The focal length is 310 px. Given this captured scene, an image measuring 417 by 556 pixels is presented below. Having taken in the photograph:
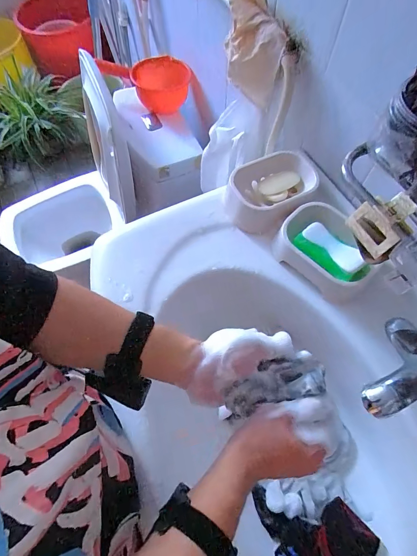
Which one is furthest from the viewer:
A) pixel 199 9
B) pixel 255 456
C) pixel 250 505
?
pixel 199 9

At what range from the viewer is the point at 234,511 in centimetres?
29.0

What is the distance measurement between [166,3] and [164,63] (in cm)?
19.2

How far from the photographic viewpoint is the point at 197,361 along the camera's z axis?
33.0cm

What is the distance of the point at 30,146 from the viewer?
156.3 cm

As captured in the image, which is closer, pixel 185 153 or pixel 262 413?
pixel 262 413

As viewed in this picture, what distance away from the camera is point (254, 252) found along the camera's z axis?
1.739ft

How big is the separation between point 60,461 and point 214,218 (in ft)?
1.359

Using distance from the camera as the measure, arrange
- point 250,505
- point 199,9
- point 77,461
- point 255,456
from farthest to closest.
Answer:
point 199,9
point 250,505
point 255,456
point 77,461

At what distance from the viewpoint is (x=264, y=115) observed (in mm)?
581

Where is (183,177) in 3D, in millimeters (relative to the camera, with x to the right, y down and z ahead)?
(-74, -297, 918)

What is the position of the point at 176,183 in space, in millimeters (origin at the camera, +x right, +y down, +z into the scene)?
(-97, -284, 931)

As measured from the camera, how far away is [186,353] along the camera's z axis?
0.331 m

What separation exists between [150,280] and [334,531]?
441 mm

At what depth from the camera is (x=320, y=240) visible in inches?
19.08

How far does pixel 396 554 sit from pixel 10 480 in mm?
501

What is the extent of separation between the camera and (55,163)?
169.6cm

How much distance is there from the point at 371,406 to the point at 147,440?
0.275 m

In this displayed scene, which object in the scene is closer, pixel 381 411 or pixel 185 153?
pixel 381 411

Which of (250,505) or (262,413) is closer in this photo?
(262,413)

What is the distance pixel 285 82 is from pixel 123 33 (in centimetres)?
132.0

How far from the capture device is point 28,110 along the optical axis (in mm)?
1492

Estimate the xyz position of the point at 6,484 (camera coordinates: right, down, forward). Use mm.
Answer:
(-136, 139, 212)
